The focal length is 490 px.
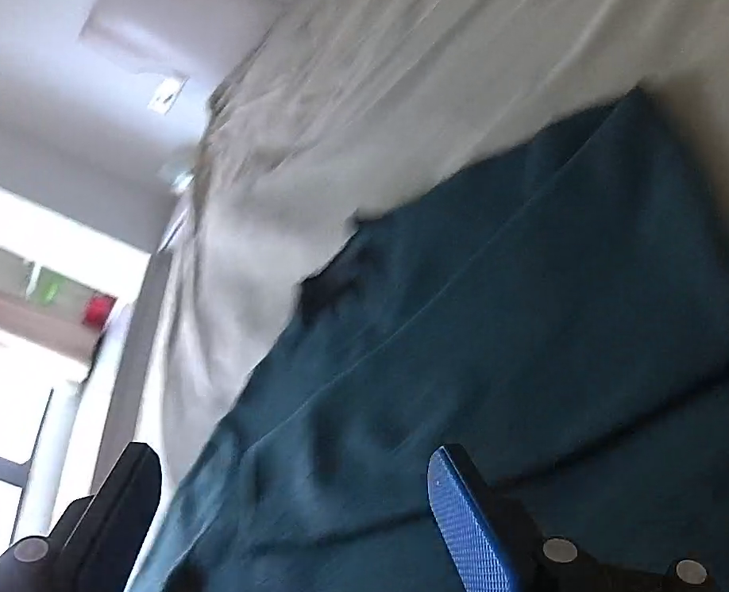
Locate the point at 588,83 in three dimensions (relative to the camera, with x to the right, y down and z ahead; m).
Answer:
(0.156, -0.146, 0.290)

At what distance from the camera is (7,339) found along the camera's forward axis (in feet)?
7.156

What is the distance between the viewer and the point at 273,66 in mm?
1137

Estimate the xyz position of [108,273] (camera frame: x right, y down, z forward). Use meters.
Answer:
(-1.196, -0.124, 2.089)

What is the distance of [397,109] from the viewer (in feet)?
1.603

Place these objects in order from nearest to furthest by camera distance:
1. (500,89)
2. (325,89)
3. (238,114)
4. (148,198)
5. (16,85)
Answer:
(500,89) < (325,89) < (238,114) < (16,85) < (148,198)

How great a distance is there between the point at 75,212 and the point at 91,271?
323 millimetres

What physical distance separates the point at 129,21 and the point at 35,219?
1008 mm

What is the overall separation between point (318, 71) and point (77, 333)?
2272mm

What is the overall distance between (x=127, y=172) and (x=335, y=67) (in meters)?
1.735

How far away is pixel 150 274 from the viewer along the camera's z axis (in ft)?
6.242

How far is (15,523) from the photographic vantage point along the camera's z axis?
6.555ft

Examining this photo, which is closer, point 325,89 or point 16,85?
point 325,89

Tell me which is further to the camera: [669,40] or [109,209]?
[109,209]

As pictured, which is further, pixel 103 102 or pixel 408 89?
pixel 103 102

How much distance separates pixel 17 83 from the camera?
5.257 feet

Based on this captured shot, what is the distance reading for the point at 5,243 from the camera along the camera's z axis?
1885mm

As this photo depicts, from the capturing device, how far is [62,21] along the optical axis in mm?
1436

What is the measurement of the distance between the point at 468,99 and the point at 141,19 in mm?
1469

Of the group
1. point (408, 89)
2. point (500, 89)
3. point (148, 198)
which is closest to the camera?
point (500, 89)

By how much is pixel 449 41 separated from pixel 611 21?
0.203 metres

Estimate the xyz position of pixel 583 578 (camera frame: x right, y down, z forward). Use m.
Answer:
(0.038, 0.046, 0.067)

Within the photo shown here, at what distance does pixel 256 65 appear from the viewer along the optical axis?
1.373m
